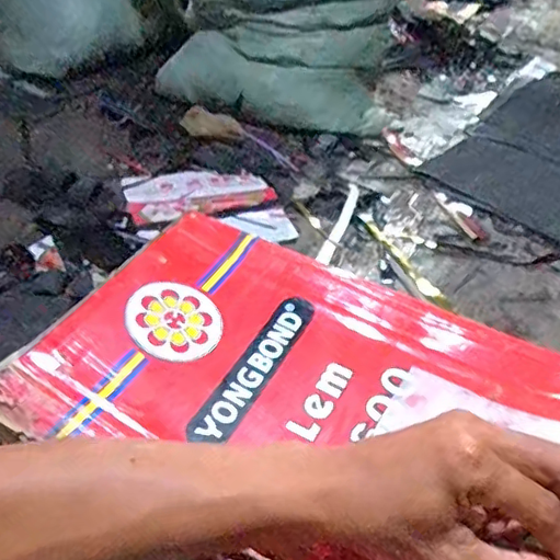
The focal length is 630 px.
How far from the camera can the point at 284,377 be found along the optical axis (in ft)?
1.39

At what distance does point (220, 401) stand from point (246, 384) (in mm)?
23

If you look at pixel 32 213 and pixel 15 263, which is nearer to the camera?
pixel 15 263

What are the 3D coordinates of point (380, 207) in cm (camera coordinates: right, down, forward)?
(22.9, -16.4, 145.8)

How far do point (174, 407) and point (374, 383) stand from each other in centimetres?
13.3

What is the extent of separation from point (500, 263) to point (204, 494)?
1181 millimetres

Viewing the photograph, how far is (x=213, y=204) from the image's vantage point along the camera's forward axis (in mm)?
1408

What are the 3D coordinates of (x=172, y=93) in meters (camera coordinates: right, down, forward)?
(-0.289, -0.498, 1.718)

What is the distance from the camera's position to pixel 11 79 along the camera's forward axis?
1.75m

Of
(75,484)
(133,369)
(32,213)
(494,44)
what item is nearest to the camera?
(75,484)

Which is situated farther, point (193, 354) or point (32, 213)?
point (32, 213)

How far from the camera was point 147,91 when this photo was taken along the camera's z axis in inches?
68.44

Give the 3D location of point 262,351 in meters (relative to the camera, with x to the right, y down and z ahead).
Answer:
(-0.012, 0.049, 0.435)

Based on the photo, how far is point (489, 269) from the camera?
4.394 feet

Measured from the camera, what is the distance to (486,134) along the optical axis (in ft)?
5.94

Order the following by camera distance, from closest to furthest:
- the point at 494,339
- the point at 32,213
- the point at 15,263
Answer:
the point at 494,339, the point at 15,263, the point at 32,213

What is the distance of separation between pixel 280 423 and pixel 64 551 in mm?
156

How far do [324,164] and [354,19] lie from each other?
400mm

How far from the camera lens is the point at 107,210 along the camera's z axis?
138.4cm

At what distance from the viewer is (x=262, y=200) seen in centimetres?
144.8

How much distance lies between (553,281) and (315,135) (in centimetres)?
69.4

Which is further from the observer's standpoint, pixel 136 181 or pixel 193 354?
pixel 136 181

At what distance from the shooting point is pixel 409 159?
65.13 inches
